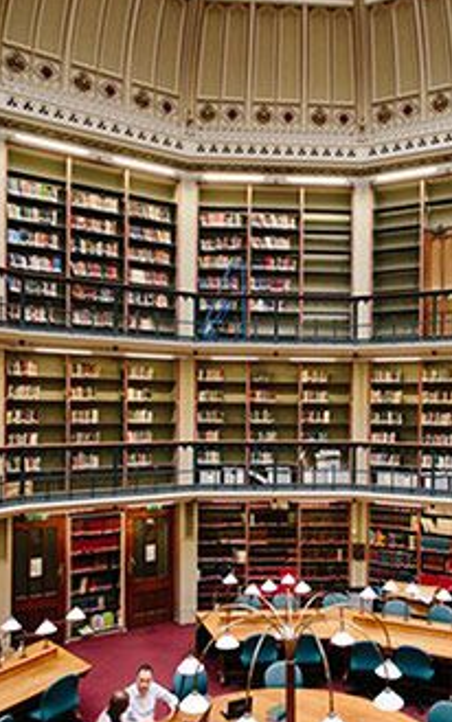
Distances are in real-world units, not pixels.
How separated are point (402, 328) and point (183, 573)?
17.2ft

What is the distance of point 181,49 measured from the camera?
34.2 feet

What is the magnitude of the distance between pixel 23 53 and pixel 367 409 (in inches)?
282

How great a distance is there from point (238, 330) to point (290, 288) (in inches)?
44.5

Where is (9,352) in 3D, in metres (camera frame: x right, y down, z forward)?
(-2.99, -0.08, 9.08)

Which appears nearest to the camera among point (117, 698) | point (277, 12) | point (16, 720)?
point (117, 698)

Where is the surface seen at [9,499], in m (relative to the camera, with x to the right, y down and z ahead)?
(-2.89, 1.90, 8.55)

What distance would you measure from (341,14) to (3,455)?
845cm

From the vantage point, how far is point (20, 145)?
942 cm

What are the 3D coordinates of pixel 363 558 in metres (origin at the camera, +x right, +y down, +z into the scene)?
(2.16, 3.12, 9.37)

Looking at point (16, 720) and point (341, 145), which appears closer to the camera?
point (16, 720)

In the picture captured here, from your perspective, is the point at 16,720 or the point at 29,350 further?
the point at 29,350

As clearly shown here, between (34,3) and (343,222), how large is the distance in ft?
17.7

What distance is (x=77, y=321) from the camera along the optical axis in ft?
31.5

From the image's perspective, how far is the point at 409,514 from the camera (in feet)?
30.0

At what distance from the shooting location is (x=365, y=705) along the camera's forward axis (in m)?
5.22

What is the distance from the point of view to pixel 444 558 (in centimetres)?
882

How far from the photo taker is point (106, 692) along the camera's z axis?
7.08 m

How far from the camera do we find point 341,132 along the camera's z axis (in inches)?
409

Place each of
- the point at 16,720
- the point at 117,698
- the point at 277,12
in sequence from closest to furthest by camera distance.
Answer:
the point at 117,698, the point at 16,720, the point at 277,12

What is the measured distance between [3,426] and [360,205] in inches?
253

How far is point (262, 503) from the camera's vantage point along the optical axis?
968 centimetres

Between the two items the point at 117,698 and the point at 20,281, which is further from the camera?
the point at 20,281
